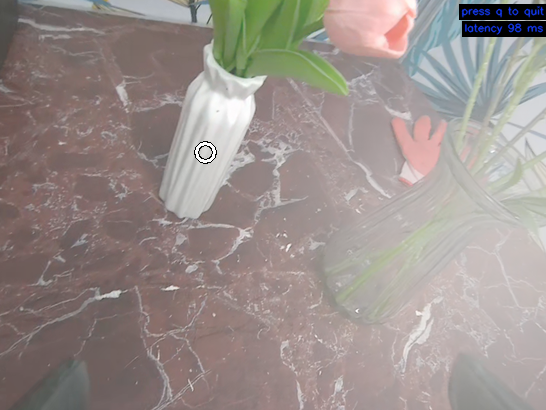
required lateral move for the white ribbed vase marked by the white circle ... Left
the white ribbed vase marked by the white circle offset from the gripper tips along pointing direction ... 23 cm
